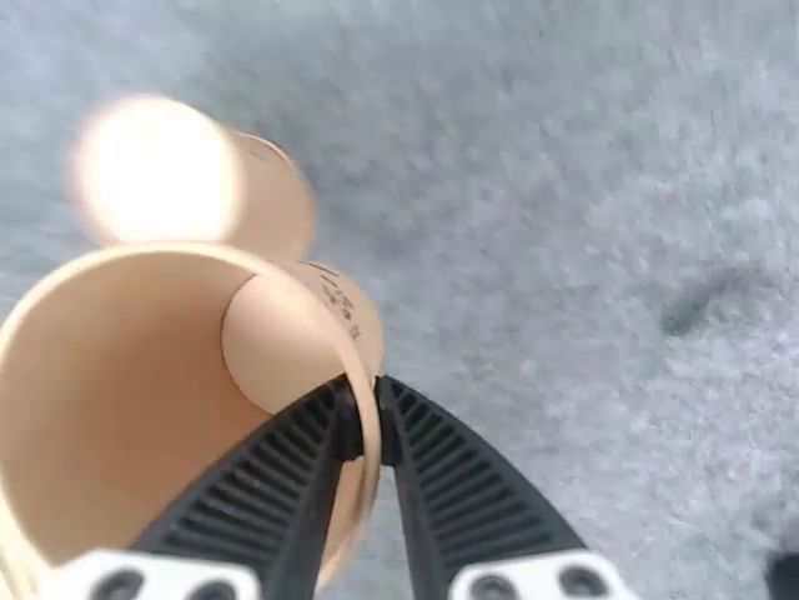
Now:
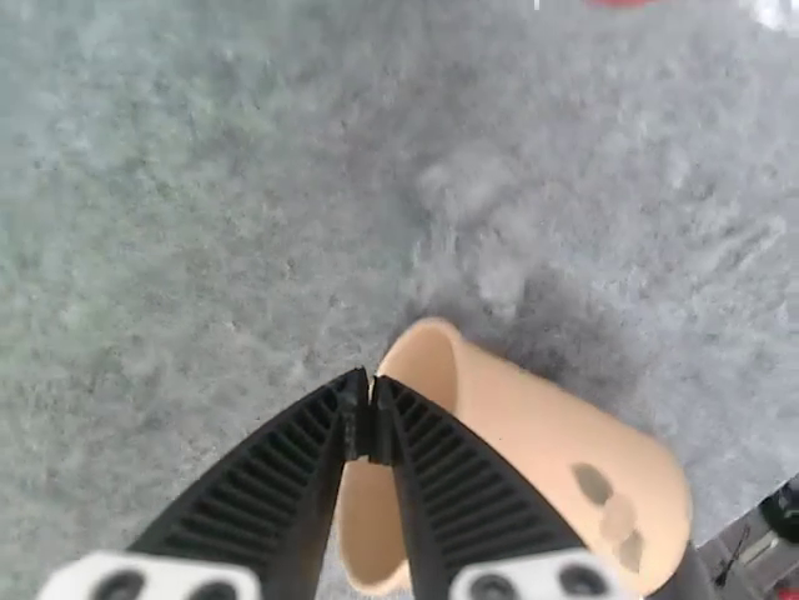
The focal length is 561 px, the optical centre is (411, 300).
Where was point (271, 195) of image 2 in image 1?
[669, 329]
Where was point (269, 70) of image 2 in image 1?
[690, 255]
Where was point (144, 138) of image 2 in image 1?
[605, 279]
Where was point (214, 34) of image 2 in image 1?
[664, 229]
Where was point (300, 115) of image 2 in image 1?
[701, 285]
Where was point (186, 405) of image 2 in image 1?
[578, 449]
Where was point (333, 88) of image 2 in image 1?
[726, 273]
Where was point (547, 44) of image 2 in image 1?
out of view
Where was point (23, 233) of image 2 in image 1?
[519, 317]
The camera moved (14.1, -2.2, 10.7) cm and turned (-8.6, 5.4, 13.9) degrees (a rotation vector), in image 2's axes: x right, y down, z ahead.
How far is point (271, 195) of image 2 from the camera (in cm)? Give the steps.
Same point in image 1: (669, 329)
Lens distortion: small
Without the rotation = (669, 329) rotated by (8.6, -5.4, -13.9) degrees = (600, 191)
Parallax in x = 600 - 271 = 329 px
Pixels from centre = 600 - 411 = 189 px
Depth = (focal length * move right - pixels from centre * move ahead) / parallax = (561 * 14.1 - 189 * 10.7) / 329 = (7910.1 - 2022.3) / 329 = 5887.8 / 329 = 17.9 cm
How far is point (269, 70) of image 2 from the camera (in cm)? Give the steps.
Same point in image 1: (690, 255)
Lens distortion: small
Without the rotation = (690, 255) rotated by (8.6, -5.4, -13.9) degrees = (606, 113)
Parallax in x = 606 - 269 = 337 px
Pixels from centre = 606 - 411 = 195 px
Depth = (focal length * move right - pixels from centre * move ahead) / parallax = (561 * 14.1 - 195 * 10.7) / 337 = (7910.1 - 2086.5) / 337 = 5823.6 / 337 = 17.3 cm
